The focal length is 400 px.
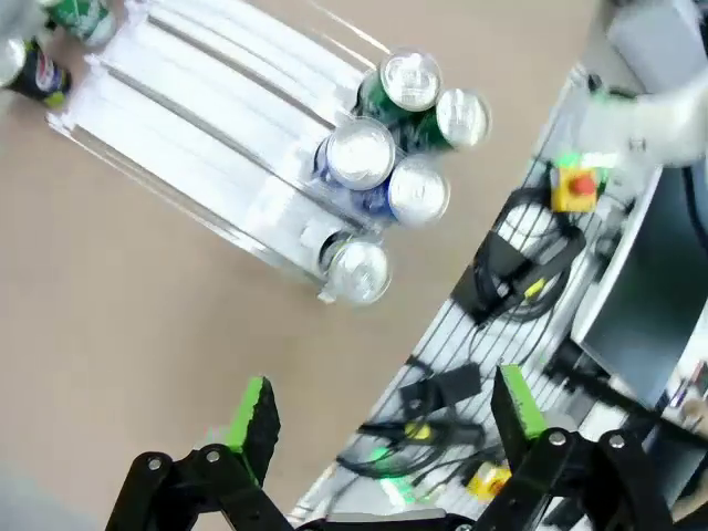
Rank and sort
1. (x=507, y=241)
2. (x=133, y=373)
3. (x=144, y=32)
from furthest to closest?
(x=507, y=241)
(x=133, y=373)
(x=144, y=32)

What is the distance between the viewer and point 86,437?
406 millimetres

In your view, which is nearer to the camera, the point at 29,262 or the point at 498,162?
the point at 29,262

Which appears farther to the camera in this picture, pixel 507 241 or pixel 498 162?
pixel 507 241

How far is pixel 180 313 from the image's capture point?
1.350 feet

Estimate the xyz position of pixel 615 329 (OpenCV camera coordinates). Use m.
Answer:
(0.518, 0.116, 0.670)

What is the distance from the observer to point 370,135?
287 millimetres

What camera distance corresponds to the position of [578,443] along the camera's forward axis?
0.093m

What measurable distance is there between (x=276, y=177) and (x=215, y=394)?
25.7cm

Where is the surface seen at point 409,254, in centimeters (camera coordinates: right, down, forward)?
(6.5, -1.8, 46.2)

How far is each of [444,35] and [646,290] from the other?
64.7cm

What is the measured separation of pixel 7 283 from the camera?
351mm

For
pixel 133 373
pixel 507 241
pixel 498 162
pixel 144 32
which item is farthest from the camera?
pixel 507 241

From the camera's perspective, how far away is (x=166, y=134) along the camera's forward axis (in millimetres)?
372

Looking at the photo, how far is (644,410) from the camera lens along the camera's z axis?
0.425 m

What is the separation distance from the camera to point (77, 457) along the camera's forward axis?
0.406 m

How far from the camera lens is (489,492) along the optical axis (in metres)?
0.678

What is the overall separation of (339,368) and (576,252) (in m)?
0.475

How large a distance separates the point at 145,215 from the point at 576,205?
25.01 inches

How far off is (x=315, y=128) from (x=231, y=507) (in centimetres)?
38.9

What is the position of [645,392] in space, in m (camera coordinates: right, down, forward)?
(0.662, 0.276, 0.708)

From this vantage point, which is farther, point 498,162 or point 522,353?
point 522,353

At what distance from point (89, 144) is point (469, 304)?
597 millimetres
